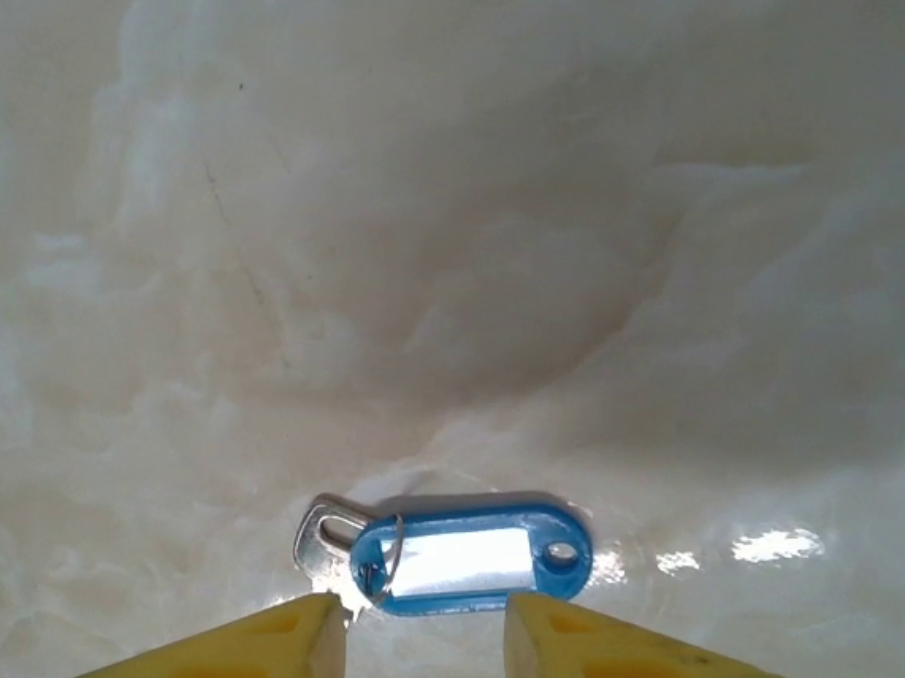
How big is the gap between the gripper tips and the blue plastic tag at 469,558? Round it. 0.03m
